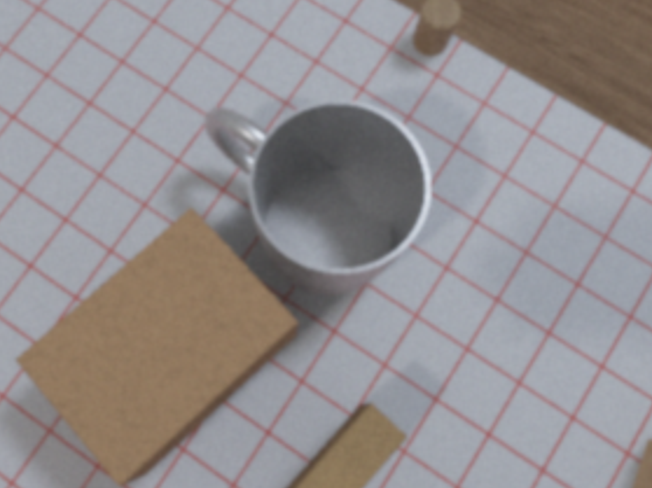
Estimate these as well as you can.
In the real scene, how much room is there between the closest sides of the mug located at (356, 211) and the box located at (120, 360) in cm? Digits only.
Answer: 1.2
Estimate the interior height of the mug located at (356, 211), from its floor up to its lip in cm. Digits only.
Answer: 7.6
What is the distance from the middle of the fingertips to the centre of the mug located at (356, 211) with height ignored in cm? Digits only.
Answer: 11.9
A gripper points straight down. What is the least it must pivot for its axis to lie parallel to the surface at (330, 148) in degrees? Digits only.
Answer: 3
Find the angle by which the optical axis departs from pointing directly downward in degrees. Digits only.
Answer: 13
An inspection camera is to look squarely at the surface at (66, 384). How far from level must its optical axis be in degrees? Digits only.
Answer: 90
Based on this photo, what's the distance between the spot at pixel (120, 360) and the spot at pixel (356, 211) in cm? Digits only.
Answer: 14.3
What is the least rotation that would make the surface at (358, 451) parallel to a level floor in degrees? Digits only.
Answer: 0
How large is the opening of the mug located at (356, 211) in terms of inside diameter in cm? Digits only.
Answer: 7.1
